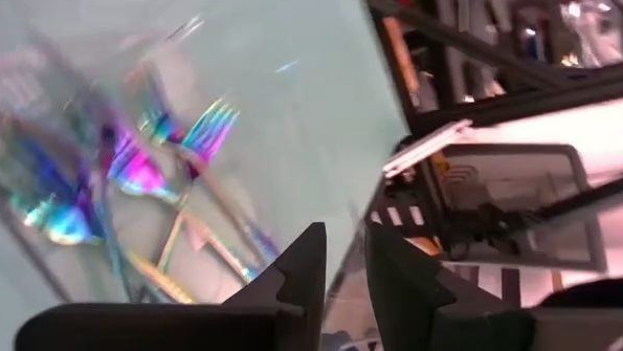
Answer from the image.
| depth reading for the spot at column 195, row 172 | 23.4 centimetres |
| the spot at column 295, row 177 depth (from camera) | 33.0 centimetres |
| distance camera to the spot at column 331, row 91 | 40.3 centimetres |
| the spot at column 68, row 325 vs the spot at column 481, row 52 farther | the spot at column 481, row 52 |
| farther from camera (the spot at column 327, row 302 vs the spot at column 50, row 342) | the spot at column 327, row 302 |
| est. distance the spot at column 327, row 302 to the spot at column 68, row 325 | 32.4 centimetres |
